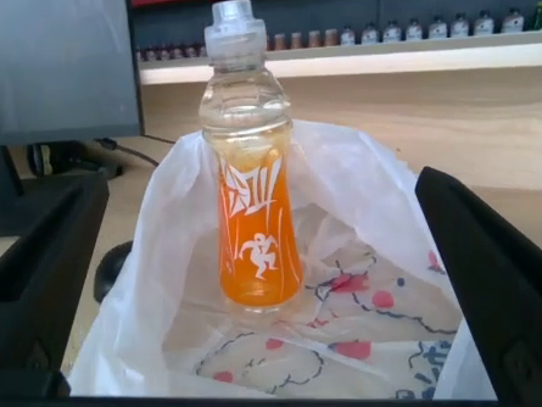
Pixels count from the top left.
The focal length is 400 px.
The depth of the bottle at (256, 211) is 292 millimetres.
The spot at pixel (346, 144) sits 336 millimetres from the camera.
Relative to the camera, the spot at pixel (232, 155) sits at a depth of 272 millimetres.
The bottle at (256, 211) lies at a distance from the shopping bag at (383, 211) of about 122 millimetres.
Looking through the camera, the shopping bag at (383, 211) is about 352 millimetres away.
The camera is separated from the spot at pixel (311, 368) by 289 millimetres.
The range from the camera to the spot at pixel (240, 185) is 281 millimetres.
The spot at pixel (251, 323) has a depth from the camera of 333 millimetres.
